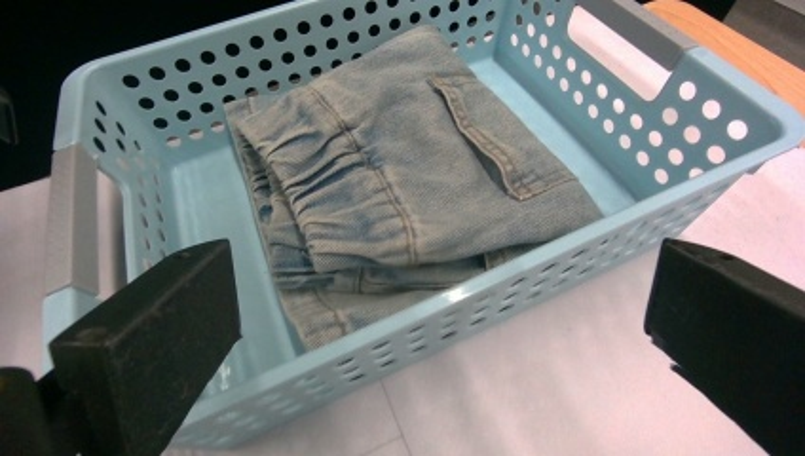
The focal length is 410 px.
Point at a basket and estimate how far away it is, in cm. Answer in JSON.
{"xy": [657, 139], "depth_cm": 22.3}
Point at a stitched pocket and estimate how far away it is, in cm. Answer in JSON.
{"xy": [524, 168], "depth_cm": 21.4}
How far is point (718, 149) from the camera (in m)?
0.193
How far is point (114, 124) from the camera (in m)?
0.230
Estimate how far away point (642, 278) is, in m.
0.220
